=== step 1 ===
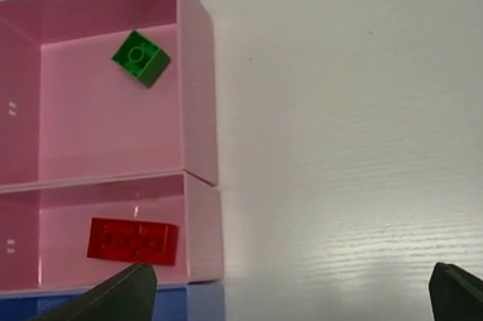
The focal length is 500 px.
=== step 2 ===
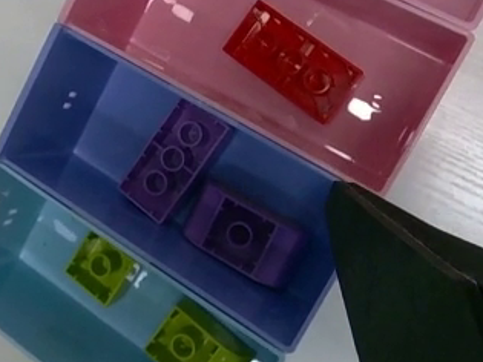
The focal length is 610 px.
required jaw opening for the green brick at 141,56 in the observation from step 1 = 3.9 centimeters
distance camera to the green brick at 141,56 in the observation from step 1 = 41.1 centimeters
